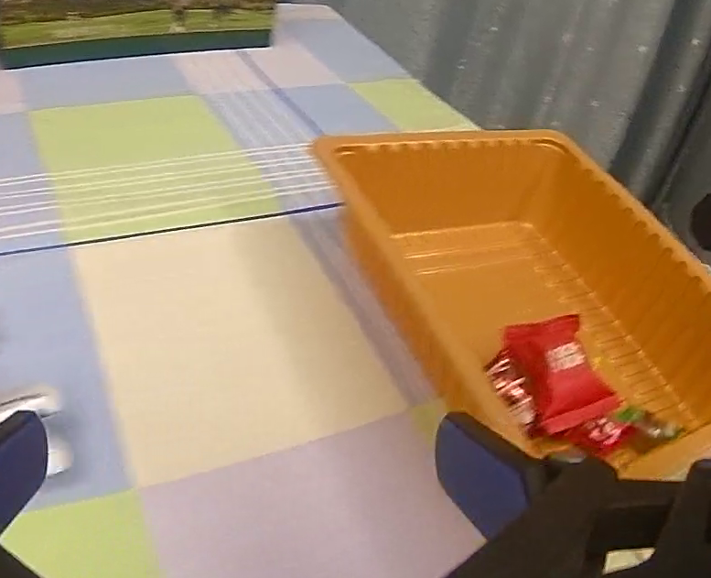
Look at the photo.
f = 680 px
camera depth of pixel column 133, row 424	31cm
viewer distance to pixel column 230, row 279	40cm
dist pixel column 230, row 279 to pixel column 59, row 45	32cm
